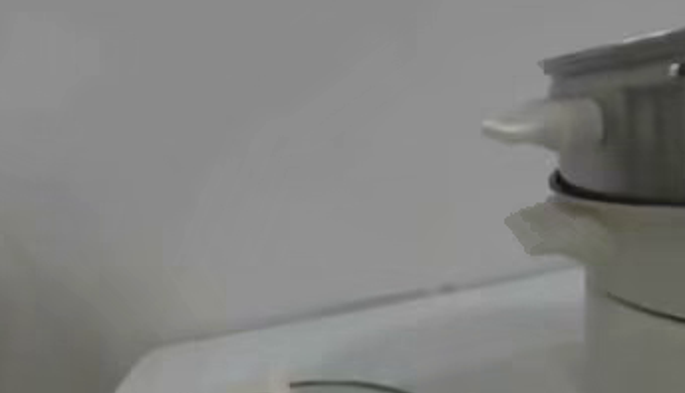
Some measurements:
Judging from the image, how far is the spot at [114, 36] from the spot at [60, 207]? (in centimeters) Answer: 19.7 cm.
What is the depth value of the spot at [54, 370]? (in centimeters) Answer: 74.3 cm.
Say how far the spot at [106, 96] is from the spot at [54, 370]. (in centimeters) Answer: 33.0 cm.
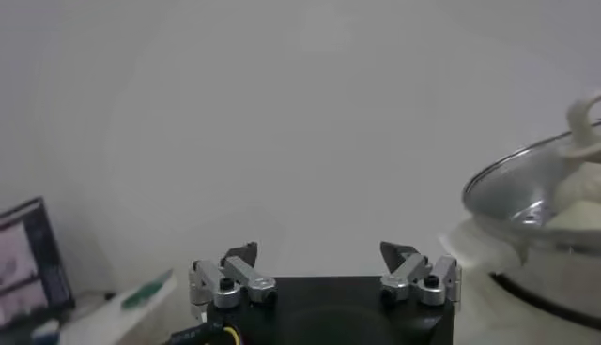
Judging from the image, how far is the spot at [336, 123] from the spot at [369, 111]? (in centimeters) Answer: 6.7 cm.
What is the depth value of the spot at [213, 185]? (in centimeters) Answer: 66.8 cm.
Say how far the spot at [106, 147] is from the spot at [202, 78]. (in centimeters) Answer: 27.6 cm.
